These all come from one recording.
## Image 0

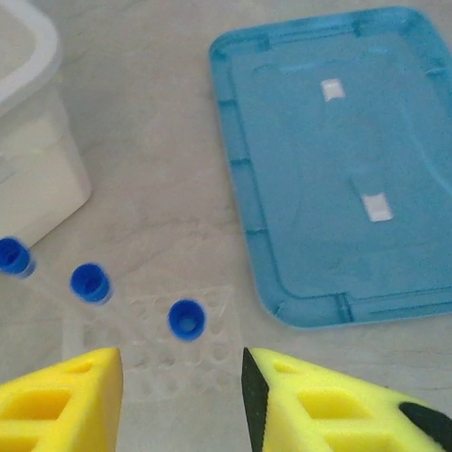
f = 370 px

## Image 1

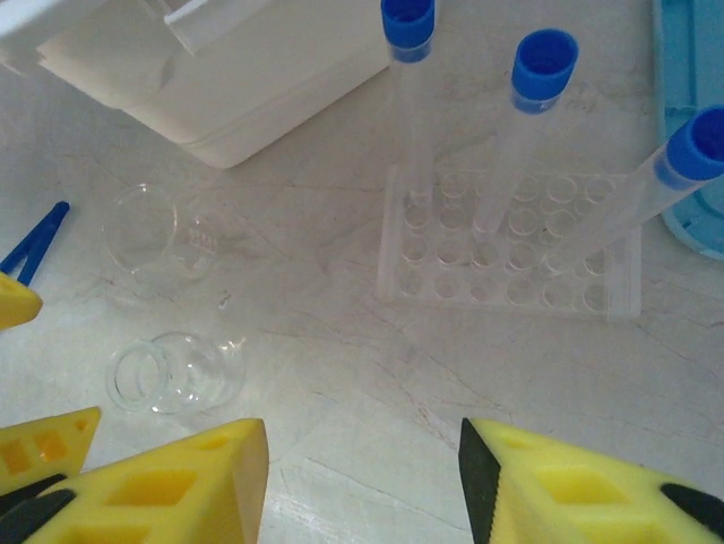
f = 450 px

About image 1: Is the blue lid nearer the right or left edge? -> right
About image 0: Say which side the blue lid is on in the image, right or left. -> left
